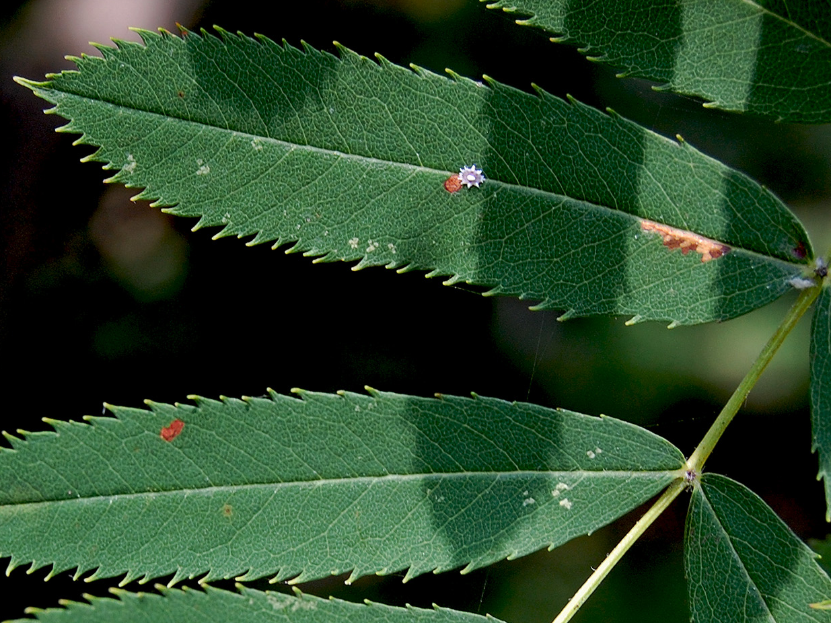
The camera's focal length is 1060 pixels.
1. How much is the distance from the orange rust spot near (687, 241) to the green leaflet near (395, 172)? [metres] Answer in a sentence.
The green leaflet near (395, 172) lies at a distance from the orange rust spot near (687, 241) of about 0.020 m.
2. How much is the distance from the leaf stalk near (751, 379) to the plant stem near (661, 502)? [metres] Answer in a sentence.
The plant stem near (661, 502) lies at a distance from the leaf stalk near (751, 379) of about 0.010 m.
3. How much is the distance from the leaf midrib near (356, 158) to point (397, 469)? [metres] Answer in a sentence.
Point (397, 469) lies at a distance from the leaf midrib near (356, 158) of about 0.021 m.
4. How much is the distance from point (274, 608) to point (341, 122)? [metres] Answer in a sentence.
Point (341, 122) lies at a distance from point (274, 608) of about 0.032 m.
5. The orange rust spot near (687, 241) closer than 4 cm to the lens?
No.
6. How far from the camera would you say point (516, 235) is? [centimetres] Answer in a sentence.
The camera sees point (516, 235) at a depth of 7.1 cm.
